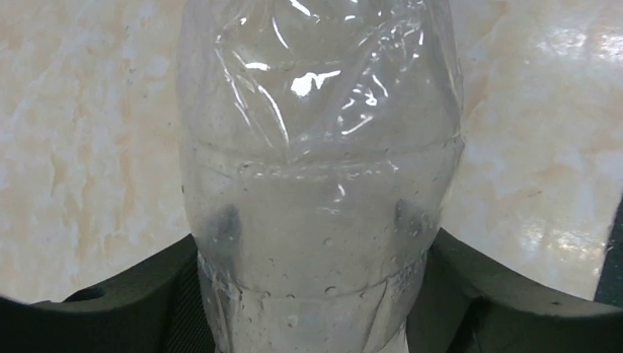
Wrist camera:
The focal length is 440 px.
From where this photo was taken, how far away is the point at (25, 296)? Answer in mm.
293 millimetres
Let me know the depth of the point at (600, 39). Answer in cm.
17.8 centimetres
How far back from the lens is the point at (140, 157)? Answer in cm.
26.2 centimetres
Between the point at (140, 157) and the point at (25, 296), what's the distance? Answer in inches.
5.1 inches
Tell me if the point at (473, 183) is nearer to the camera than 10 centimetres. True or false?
false
